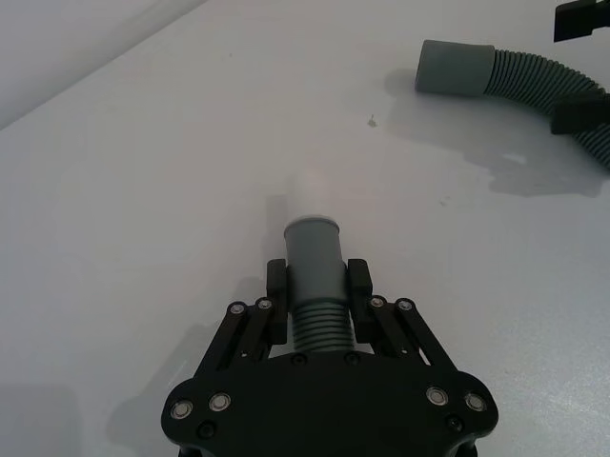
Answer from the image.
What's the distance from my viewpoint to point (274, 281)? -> 15.0 centimeters
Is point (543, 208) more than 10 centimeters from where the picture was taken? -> yes
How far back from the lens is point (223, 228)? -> 17.1 centimeters
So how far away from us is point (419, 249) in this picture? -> 17.6 centimeters
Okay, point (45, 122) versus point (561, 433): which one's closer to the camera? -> point (561, 433)
